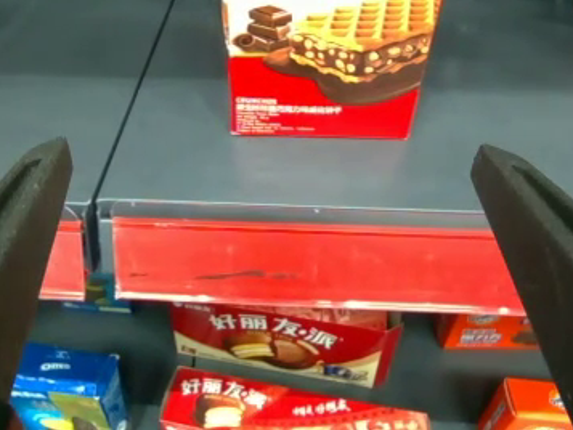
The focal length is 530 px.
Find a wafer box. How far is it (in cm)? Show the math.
Location: (336, 5)
Edge pixels: (222, 12), (440, 12)
Apparent size = 440 - 222 = 218 px
Real size ≈ 10.3 cm
Distance from the camera = focal length * real size / apparent size = 530 * 10.3 / 218 = 25.0 cm
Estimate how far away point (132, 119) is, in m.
0.315
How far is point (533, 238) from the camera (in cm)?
9.8
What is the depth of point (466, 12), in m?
0.418
